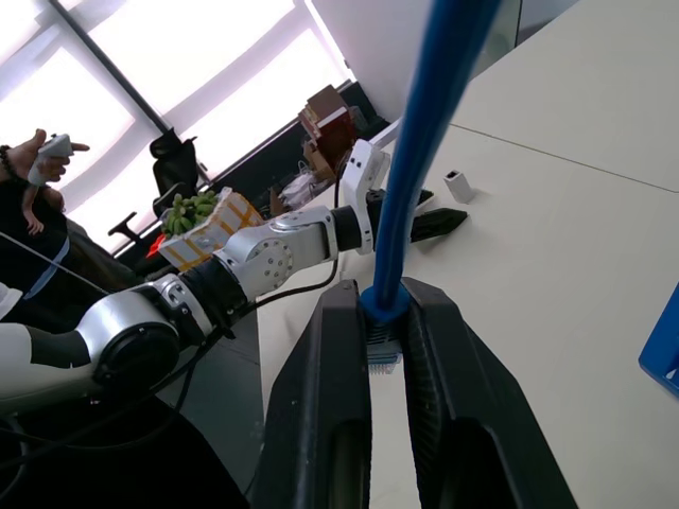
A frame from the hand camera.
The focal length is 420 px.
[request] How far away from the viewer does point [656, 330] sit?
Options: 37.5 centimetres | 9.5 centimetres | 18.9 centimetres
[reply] 18.9 centimetres
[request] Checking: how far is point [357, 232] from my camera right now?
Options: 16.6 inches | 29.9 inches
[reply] 16.6 inches
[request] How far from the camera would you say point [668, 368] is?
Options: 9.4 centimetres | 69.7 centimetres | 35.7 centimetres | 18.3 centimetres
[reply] 18.3 centimetres
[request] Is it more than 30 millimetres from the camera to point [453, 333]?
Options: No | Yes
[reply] Yes
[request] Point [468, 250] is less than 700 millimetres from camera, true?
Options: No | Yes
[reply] Yes
